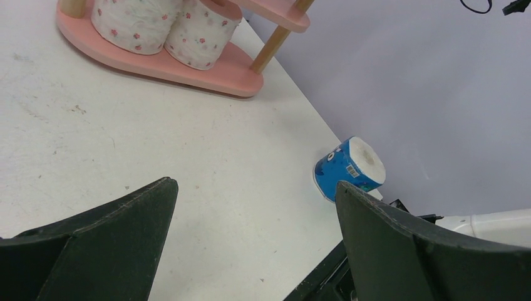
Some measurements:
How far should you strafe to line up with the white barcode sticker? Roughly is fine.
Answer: Right: 6 inches
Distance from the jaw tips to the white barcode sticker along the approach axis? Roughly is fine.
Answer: 9 inches
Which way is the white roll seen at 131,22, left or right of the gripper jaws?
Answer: Left
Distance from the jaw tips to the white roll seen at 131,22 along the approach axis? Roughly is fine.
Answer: 12 inches
